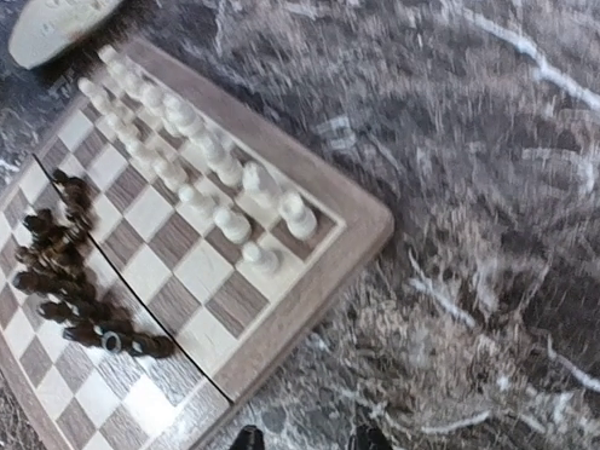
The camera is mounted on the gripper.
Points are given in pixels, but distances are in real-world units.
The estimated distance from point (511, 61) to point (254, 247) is 23.7 cm.
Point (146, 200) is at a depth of 27.4 cm.
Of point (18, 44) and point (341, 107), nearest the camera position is point (341, 107).
